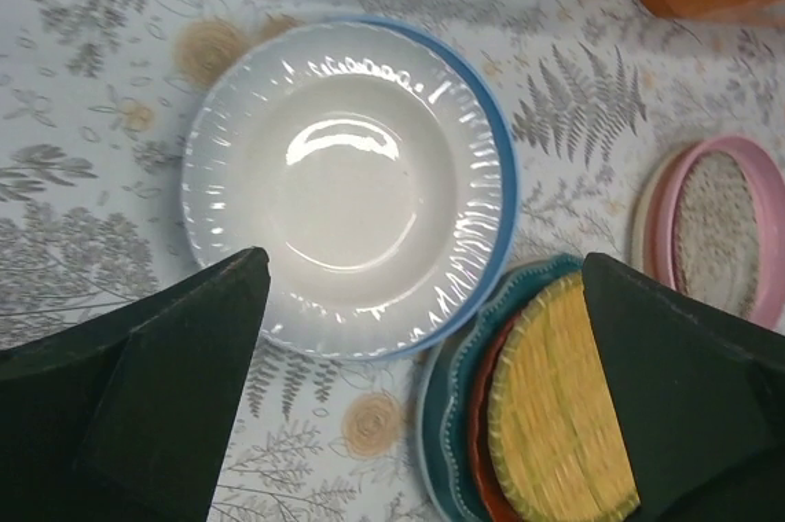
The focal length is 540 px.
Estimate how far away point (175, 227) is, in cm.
28.2
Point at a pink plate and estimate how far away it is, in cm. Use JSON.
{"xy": [774, 213], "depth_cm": 51.7}
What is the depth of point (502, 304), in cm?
34.9
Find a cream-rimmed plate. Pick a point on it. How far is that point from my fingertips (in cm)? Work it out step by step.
Where the fingertips would meet: at (424, 262), depth ≈ 14.9 cm
Cream-rimmed plate: at (344, 151), depth ≈ 32.8 cm
Forward = object depth - fingertip depth = 32.8 - 14.9 = 17.9 cm
Right of the fingertips ≈ -5.0 cm
Down from the fingertips ≈ -4.6 cm
Distance = √(forward² + right² + down²) = √(17.9² + (-5.0)² + (-4.6)²) = 19.1 cm
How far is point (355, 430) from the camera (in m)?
0.330
